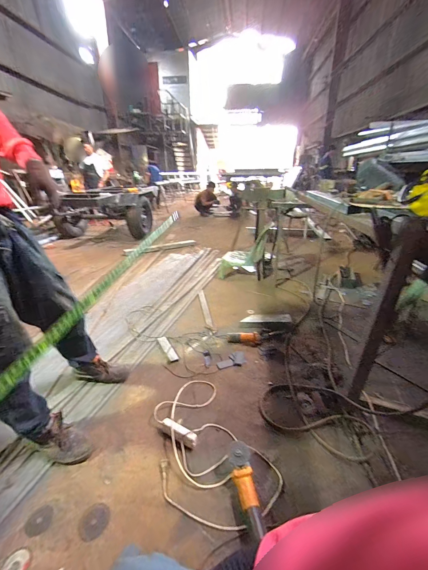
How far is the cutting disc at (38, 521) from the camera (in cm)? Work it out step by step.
Edge pixels: (53, 508), (26, 535)
Real size ≈ 12.3 cm
Size in pixels = √((53 − 26)² + (535 − 508)²) = 38 px
Focal length ≈ 240 px
Distance = focal length × real size / size in pixels = 240 × 12.3 / 38 = 77.7 cm
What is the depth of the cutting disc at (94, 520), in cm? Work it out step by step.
Edge pixels: (106, 505), (81, 539)
Real size ≈ 13.7 cm
Size in pixels = √((106 − 81)² + (539 − 505)²) = 42 px
Distance = focal length × real size / size in pixels = 240 × 13.7 / 42 = 78.3 cm
